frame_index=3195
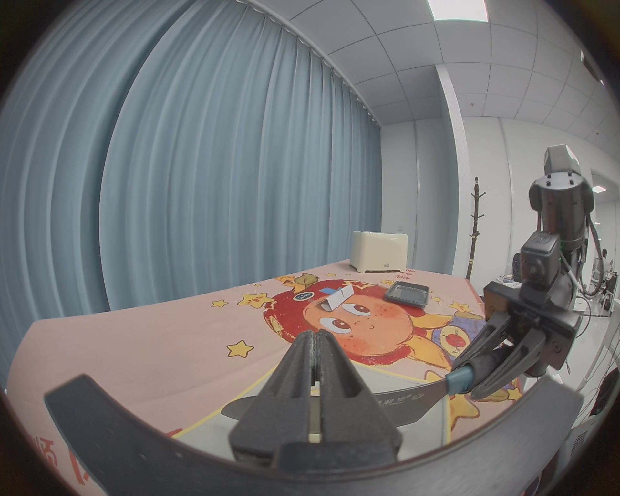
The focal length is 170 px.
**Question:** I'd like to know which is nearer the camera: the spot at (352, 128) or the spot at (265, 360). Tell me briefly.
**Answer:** The spot at (265, 360), by the look of it.

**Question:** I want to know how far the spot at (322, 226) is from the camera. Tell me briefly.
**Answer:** About 1.52 meters from the camera.

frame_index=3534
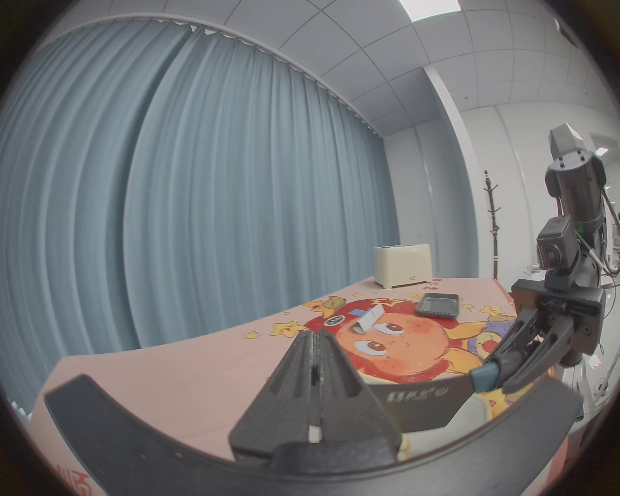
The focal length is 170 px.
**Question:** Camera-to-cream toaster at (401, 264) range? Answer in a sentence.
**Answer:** The camera is 0.60 meters from the cream toaster at (401, 264).

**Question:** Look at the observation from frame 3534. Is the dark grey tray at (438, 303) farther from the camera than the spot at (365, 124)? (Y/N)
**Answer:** N

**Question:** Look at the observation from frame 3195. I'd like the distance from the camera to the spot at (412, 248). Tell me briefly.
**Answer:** 2.48 meters or so.

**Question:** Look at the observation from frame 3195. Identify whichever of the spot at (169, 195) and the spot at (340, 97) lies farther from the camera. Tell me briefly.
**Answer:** the spot at (340, 97)

